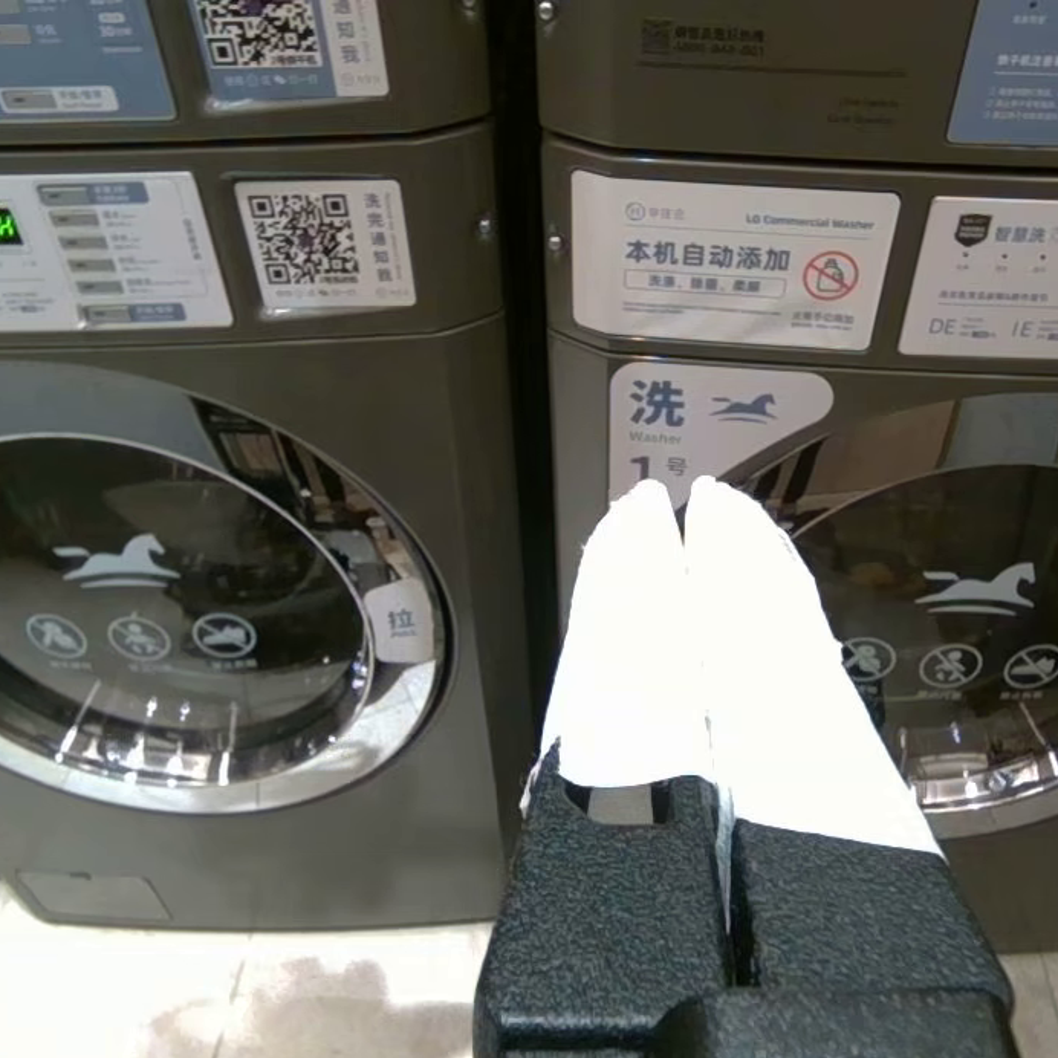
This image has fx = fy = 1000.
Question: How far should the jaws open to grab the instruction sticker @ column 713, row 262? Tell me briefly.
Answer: I'd estimate 10.2 cm.

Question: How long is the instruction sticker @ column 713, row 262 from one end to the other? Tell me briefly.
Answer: About 19.3 cm, I think.

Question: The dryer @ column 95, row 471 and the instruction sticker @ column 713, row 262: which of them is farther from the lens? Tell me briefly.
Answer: That would be the dryer.

